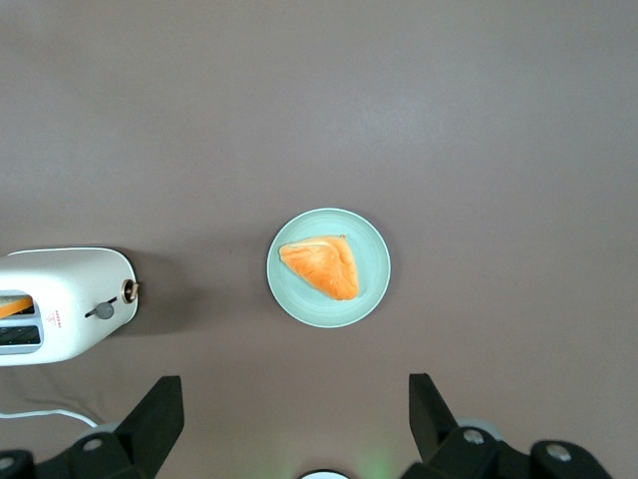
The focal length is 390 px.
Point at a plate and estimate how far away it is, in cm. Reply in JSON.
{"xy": [300, 299], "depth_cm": 64.8}
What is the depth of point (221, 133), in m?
0.61
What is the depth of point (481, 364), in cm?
67.8
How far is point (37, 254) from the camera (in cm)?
59.6
